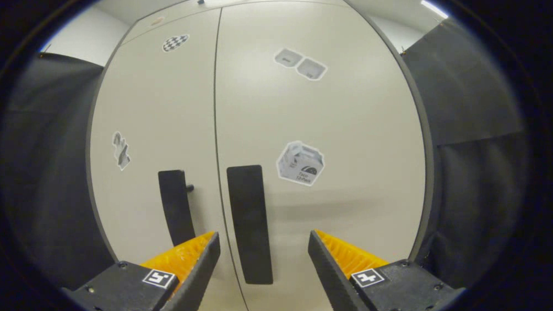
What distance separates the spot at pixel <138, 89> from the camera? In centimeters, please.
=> 19.2
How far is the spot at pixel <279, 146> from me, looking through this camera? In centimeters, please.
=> 18.1
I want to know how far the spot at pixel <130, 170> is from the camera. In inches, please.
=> 7.3
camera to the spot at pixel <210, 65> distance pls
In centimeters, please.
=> 18.9
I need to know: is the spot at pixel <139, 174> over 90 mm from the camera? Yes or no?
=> Yes.
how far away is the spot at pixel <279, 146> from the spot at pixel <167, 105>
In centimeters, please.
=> 15.6
